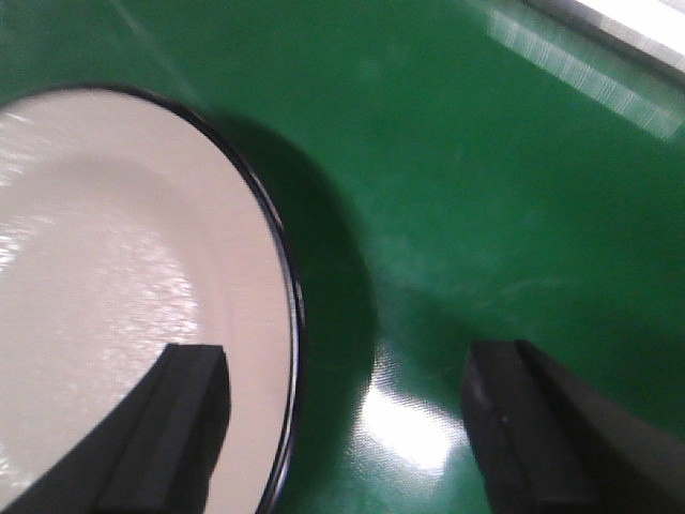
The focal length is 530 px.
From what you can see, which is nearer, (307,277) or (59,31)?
(307,277)

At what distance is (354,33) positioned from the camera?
0.792ft

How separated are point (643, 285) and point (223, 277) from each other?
158 mm

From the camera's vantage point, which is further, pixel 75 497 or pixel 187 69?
pixel 187 69

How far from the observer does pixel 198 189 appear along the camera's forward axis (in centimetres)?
21.4

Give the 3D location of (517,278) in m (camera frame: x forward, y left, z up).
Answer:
(0.207, -0.068, -0.014)

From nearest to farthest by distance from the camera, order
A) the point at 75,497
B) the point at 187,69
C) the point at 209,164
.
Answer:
the point at 75,497 → the point at 209,164 → the point at 187,69

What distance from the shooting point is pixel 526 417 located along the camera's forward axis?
9.2 centimetres

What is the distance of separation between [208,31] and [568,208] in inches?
7.56

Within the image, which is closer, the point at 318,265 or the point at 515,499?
the point at 515,499

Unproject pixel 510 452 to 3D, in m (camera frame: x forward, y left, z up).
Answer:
(0.085, -0.027, -0.033)

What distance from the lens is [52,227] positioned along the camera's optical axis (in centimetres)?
25.0

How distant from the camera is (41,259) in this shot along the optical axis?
25.0 centimetres

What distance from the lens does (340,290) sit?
0.229 metres

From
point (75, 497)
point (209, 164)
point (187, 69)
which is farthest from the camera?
point (187, 69)

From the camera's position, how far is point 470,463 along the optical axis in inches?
7.89

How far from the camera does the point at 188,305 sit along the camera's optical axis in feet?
0.742

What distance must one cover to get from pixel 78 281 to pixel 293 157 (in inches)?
4.44

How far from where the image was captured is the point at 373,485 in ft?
0.707

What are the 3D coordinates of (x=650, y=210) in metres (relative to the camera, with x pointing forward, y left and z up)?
(0.197, -0.113, 0.012)

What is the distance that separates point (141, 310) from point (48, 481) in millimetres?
167

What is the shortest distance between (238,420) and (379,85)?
0.151 metres

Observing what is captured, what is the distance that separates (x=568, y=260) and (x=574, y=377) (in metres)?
0.116
